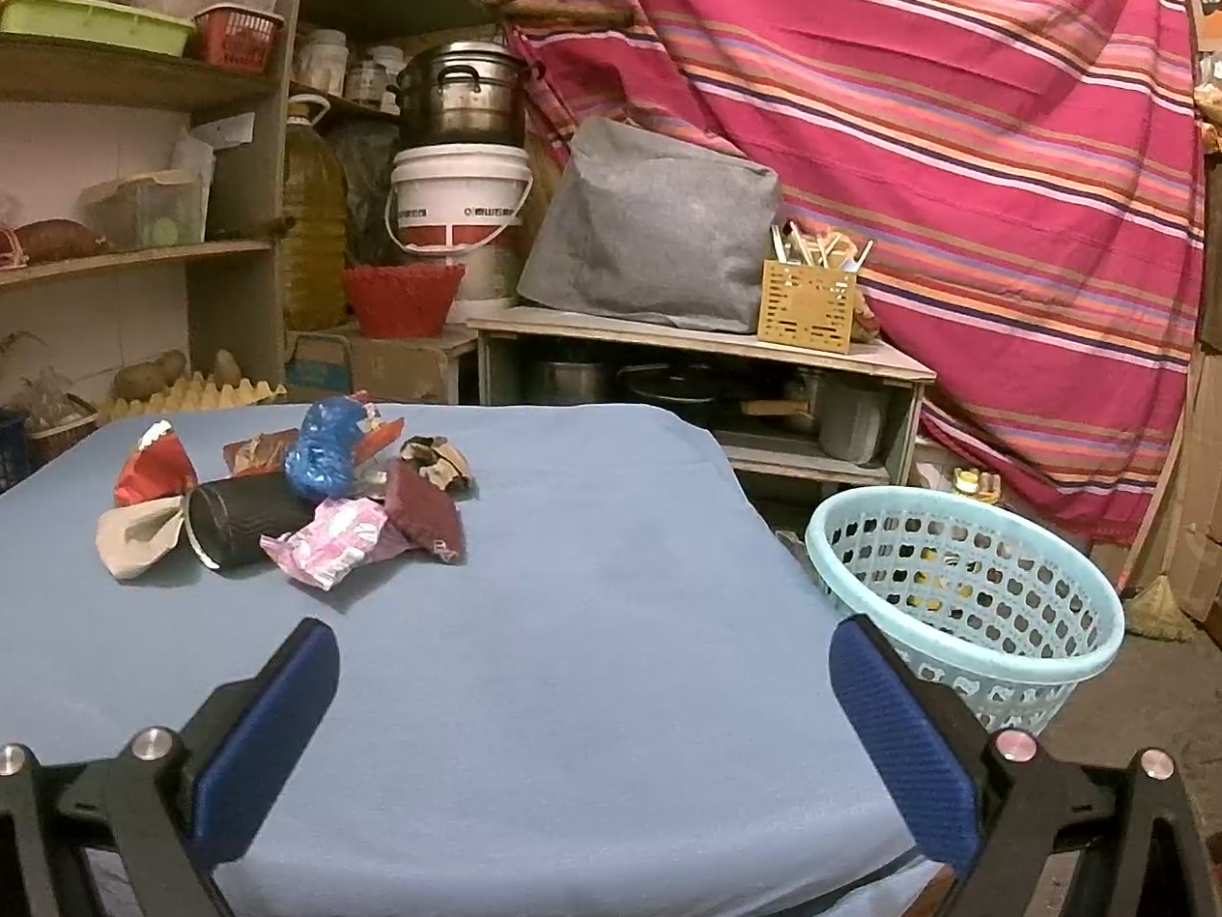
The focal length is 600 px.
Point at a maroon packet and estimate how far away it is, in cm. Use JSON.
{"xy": [425, 507], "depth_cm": 38.2}
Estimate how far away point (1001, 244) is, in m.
1.008
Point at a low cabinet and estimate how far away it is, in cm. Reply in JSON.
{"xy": [705, 382], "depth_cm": 104.9}
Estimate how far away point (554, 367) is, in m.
1.081
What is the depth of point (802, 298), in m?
0.872
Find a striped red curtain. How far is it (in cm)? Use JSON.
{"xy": [918, 53], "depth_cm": 93.5}
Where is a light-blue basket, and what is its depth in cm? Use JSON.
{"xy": [966, 599], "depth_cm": 43.9}
